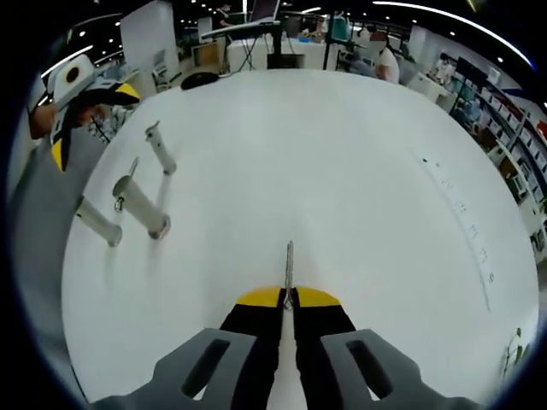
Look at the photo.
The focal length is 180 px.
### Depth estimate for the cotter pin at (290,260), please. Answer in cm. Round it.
I'd say 13 cm.

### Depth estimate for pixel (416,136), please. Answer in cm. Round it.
I'd say 27 cm.

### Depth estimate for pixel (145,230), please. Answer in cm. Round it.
I'd say 14 cm.

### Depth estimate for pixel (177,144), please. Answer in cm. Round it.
I'd say 22 cm.

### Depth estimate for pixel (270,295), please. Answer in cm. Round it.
I'd say 10 cm.

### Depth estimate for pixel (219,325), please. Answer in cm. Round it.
I'd say 11 cm.

